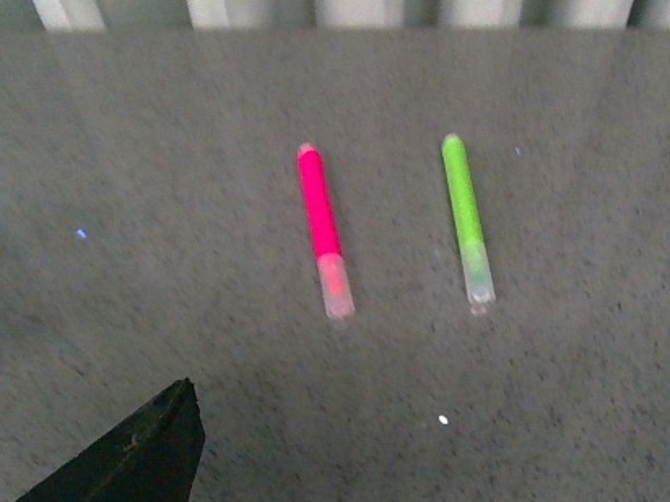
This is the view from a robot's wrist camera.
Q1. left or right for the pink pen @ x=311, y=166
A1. left

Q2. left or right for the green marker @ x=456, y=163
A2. right

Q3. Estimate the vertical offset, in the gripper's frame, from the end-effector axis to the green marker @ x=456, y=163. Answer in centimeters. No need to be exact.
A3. 9 cm down

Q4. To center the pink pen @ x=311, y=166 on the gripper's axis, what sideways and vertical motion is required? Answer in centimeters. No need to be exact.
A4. 7 cm left and 9 cm down

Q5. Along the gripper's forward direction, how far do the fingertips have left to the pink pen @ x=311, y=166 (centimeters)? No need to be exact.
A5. 31 cm

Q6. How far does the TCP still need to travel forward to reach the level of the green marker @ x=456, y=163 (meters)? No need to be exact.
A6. 0.32 m

